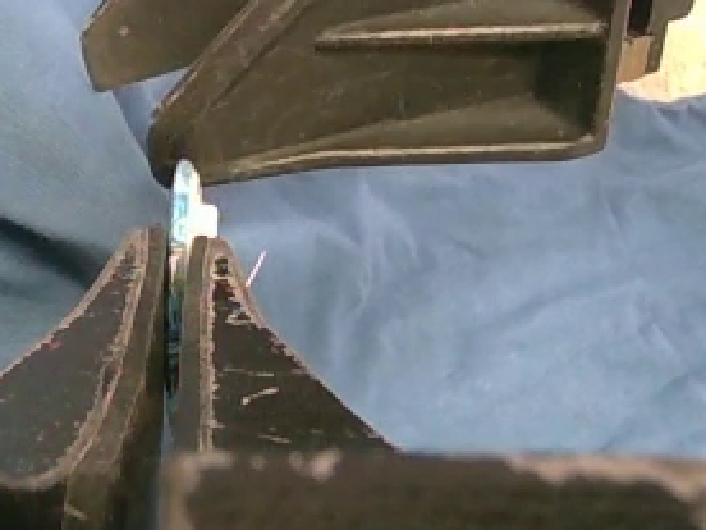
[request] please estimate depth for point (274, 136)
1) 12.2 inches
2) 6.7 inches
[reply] 2)
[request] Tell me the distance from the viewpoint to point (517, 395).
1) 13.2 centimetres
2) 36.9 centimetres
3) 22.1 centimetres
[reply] 2)
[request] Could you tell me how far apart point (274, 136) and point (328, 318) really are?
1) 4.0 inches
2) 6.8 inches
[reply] 2)
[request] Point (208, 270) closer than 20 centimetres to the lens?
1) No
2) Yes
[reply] 2)
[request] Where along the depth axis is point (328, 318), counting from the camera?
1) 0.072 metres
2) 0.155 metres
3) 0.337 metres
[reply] 3)
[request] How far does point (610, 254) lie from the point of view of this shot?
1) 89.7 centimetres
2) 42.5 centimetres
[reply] 2)
